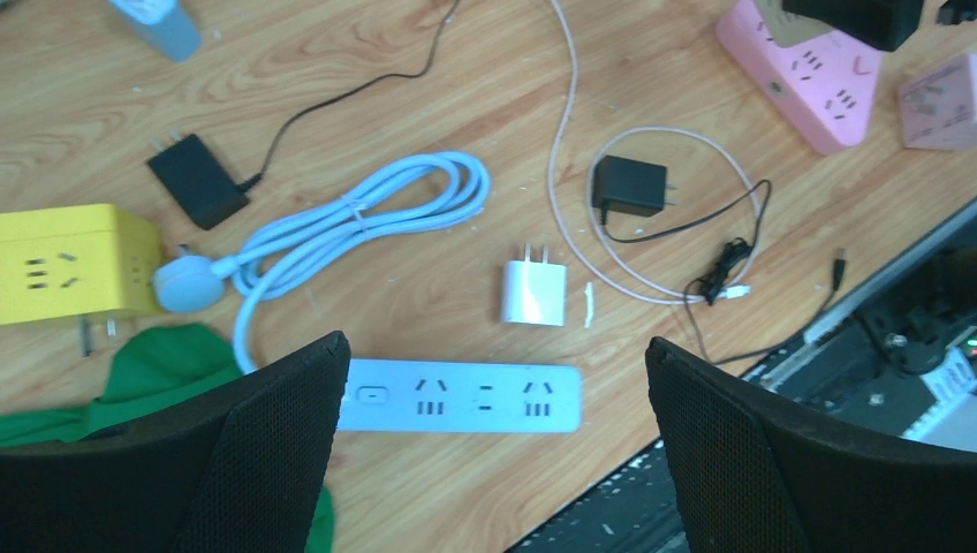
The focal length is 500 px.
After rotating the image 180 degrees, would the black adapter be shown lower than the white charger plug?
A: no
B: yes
B
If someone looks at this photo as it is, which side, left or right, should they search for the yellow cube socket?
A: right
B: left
B
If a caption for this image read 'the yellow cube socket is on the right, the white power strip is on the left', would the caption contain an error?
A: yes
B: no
A
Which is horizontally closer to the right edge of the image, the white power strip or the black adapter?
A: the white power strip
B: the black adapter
B
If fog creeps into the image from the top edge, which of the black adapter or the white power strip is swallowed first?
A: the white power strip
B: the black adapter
B
